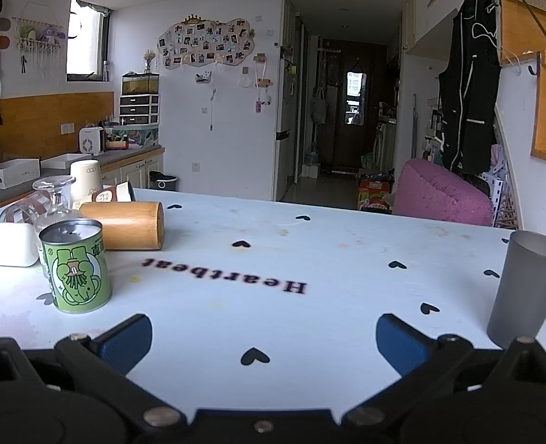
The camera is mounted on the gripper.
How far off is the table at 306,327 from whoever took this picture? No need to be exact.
around 0.32 meters
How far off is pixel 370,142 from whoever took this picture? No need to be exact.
around 4.33 meters
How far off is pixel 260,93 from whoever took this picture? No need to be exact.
around 2.72 meters
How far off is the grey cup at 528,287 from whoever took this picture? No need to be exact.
around 0.25 meters
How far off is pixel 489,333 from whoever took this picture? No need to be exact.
around 0.30 meters
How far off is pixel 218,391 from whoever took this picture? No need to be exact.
around 0.24 meters
